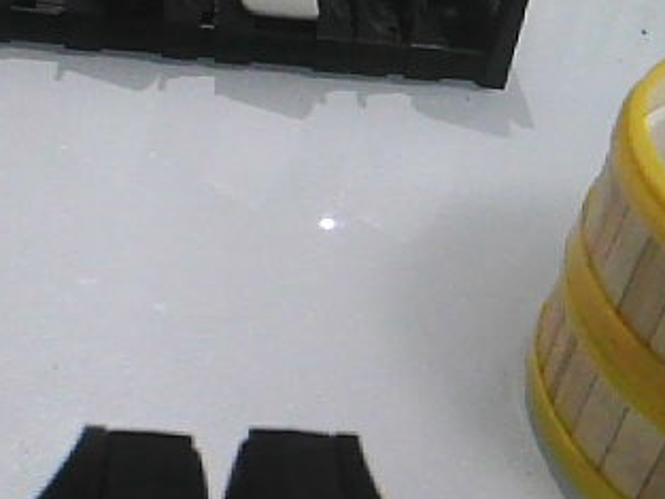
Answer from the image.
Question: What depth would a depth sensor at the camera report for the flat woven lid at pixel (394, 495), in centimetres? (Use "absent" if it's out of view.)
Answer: absent

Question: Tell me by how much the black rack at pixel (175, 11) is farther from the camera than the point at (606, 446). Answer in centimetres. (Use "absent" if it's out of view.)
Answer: About 23.9cm further away.

